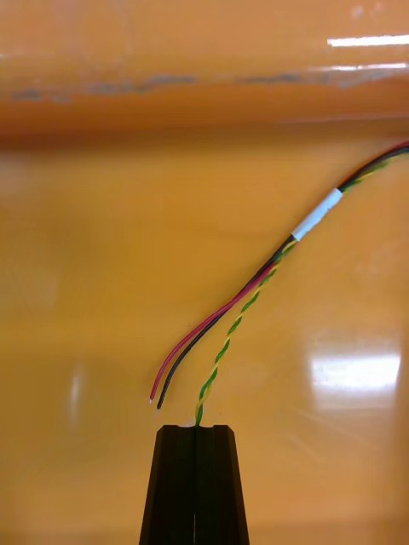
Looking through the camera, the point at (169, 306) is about 15 cm away.
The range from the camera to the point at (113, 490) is 19 cm.
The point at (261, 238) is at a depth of 14 cm.
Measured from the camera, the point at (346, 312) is 15 cm away.
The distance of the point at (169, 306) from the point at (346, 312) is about 8 cm.
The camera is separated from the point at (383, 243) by 14 cm.
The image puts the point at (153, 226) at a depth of 14 cm.
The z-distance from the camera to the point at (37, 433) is 18 cm.
